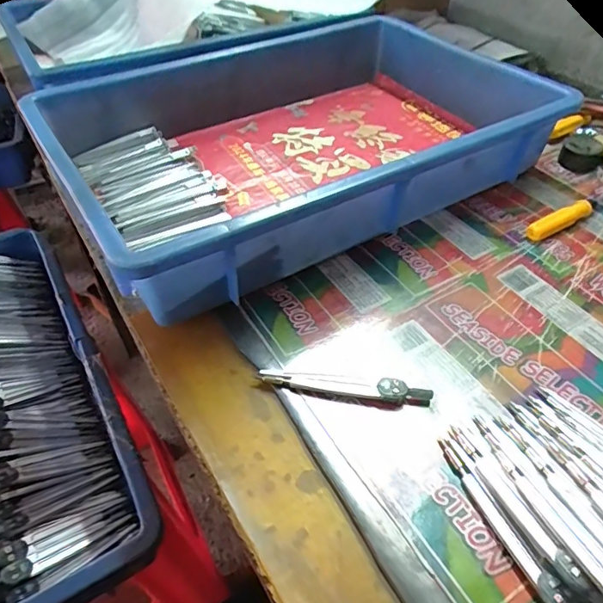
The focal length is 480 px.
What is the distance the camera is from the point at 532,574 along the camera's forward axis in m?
0.232

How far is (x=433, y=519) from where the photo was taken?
0.253 m

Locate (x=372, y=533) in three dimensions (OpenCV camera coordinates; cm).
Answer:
(3.7, 11.9, 24.8)

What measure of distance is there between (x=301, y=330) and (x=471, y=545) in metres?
0.169

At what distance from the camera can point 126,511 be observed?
397mm

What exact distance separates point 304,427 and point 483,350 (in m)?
0.138

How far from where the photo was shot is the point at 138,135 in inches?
19.73

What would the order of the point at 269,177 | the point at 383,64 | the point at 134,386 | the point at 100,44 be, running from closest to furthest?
the point at 269,177
the point at 383,64
the point at 100,44
the point at 134,386

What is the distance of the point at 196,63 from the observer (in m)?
0.485

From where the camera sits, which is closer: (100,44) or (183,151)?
(183,151)

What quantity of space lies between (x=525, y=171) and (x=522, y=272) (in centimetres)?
13.2

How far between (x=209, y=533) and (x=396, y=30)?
85.4 centimetres

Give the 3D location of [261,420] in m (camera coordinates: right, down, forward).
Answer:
(-0.025, 0.073, 0.297)

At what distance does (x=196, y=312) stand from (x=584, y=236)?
0.333 meters

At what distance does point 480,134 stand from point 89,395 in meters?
0.429

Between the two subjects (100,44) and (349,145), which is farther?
(100,44)

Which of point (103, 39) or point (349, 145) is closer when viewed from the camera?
point (349, 145)

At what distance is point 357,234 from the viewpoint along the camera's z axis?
0.381 meters

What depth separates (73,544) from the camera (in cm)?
36.8

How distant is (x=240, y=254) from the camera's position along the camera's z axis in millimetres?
320

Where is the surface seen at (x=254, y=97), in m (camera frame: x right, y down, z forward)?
(-0.052, -0.224, 0.532)

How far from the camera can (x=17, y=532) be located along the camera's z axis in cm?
35.6

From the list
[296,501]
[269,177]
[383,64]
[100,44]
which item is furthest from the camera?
[100,44]
